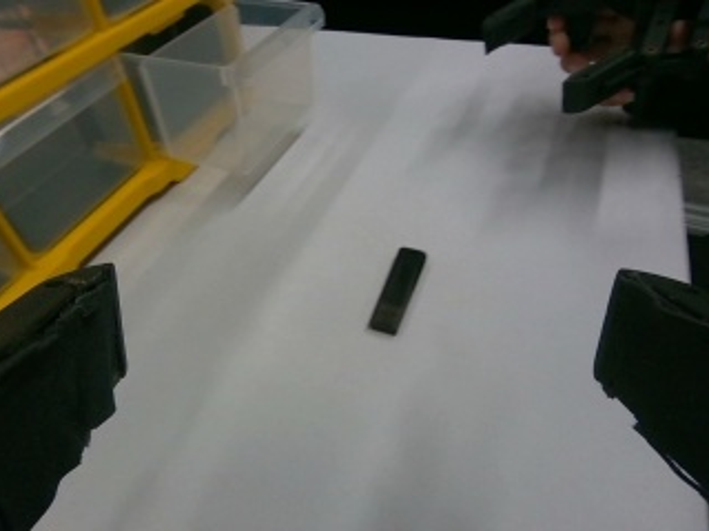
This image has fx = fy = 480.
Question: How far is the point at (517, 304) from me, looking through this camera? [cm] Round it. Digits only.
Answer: 28

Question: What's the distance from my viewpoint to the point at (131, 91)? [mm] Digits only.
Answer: 315

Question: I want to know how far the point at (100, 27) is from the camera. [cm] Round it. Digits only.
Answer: 28

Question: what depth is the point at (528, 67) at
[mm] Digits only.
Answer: 492

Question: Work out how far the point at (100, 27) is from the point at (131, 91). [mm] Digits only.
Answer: 43

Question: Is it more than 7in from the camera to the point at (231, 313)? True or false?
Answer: True.

